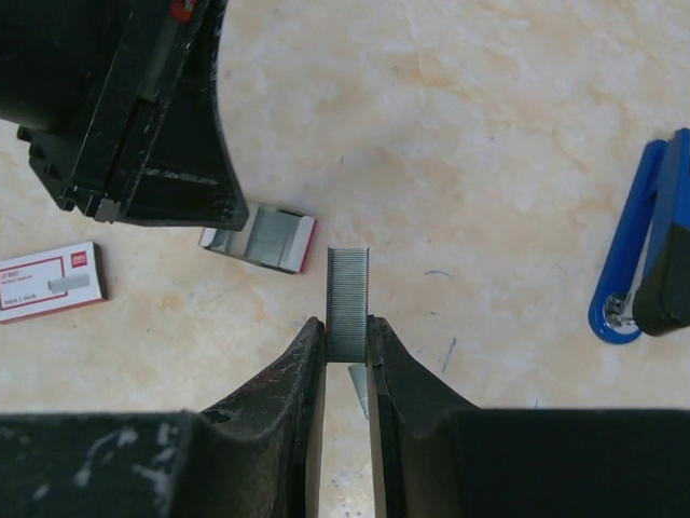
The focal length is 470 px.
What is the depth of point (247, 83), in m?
0.339
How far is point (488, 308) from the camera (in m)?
0.319
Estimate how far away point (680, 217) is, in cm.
28.1
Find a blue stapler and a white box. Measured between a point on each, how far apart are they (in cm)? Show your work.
Blue stapler: pixel (649, 294), depth ≈ 26.8 cm
White box: pixel (43, 283), depth ≈ 29.8 cm
Difference across the image ≈ 37.2 cm
Depth difference = 29.8 - 26.8 = 3.0 cm
Straight-line distance = √(difference across the image² + depth difference²) = √(37.2² + 3.0²) = 37.3 cm
